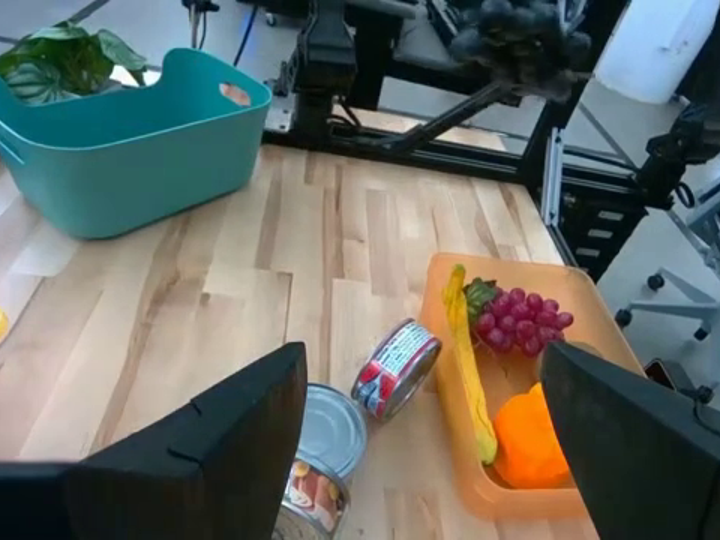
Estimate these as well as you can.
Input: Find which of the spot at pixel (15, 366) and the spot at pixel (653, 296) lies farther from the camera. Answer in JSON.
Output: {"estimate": "spot at pixel (653, 296)"}
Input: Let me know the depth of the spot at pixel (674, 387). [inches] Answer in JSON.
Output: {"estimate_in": 17.6}
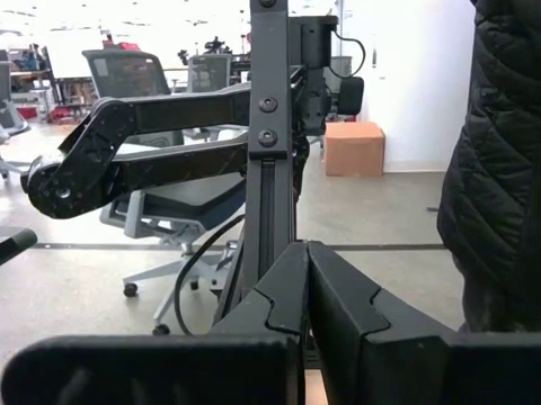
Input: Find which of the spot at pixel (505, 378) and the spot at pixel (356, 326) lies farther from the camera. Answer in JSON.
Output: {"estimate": "spot at pixel (356, 326)"}
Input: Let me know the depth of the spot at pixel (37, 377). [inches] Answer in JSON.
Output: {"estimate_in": 1.4}
